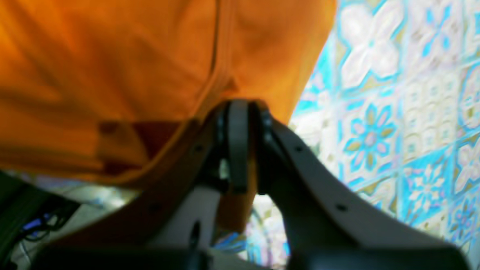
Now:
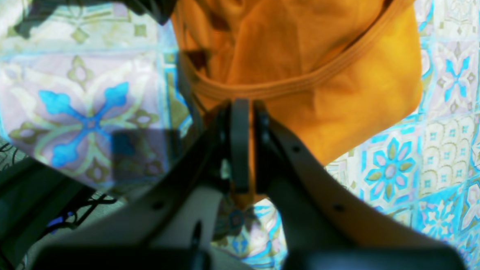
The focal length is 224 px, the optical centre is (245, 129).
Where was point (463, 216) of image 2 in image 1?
[455, 179]
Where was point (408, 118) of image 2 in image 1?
[385, 79]
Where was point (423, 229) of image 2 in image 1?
[410, 195]
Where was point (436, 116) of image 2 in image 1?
[415, 74]
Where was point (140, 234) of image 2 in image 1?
on the gripper
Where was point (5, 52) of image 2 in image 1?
out of view
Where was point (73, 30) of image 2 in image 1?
out of view
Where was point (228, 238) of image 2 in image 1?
hidden
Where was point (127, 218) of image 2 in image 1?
on the gripper
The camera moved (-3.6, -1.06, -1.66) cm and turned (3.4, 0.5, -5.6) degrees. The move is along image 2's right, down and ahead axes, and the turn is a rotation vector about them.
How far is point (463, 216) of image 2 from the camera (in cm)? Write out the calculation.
In image 1: (455, 179)
Lens distortion: small
With the camera's turn undone = (455, 179) rotated by (-3.4, -0.5, 5.6) degrees = (448, 213)
Shift in x = 448 − 463 = -15 px
Pixels from centre = 448 − 245 = 203 px
Depth = (focal length × move right − pixels from centre × move ahead) ÷ shift = (224 × (-3.6) − 203 × (-1.66)) ÷ (-15) = (-806.4 − (-336.98)) ÷ (-15) = -469.42 ÷ (-15) = 31.3 cm
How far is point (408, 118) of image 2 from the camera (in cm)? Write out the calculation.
In image 1: (385, 79)
Lens distortion: small
With the camera's turn undone = (385, 79) rotated by (-3.4, -0.5, 5.6) degrees = (384, 107)
Shift in x = 384 − 408 = -24 px
Pixels from centre = 384 − 245 = 139 px
Depth = (focal length × move right − pixels from centre × move ahead) ÷ shift = (224 × (-3.6) − 139 × (-1.66)) ÷ (-24) = (-806.4 − (-230.74)) ÷ (-24) = -575.66 ÷ (-24) = 24.0 cm
